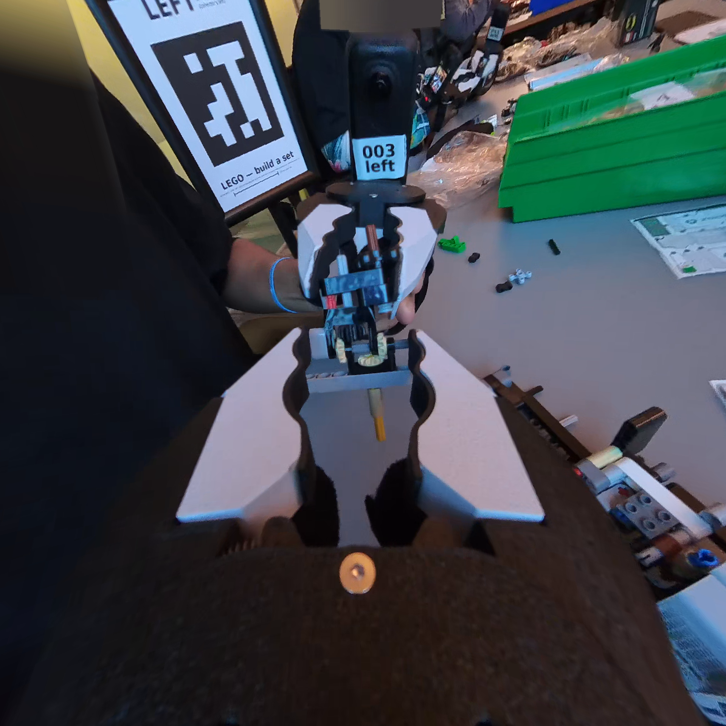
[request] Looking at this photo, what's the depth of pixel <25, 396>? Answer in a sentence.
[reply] Pixel <25, 396> has a depth from the camera of 17.4 centimeters.
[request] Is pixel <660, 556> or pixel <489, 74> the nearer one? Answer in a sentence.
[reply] Depth-wise, of pixel <660, 556> and pixel <489, 74>, the nearer is pixel <660, 556>.
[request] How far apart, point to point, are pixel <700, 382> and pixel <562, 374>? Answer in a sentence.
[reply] Pixel <562, 374> lies at a distance from pixel <700, 382> of about 8.2 centimeters.
